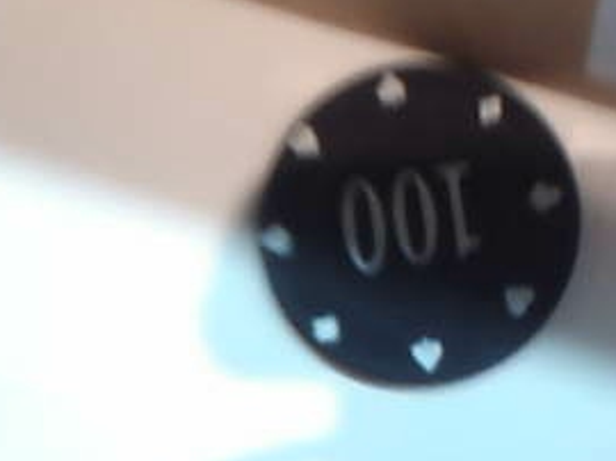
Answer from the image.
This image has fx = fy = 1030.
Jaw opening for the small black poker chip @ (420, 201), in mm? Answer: 38 mm
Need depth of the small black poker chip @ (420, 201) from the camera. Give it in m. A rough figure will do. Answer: 0.12 m
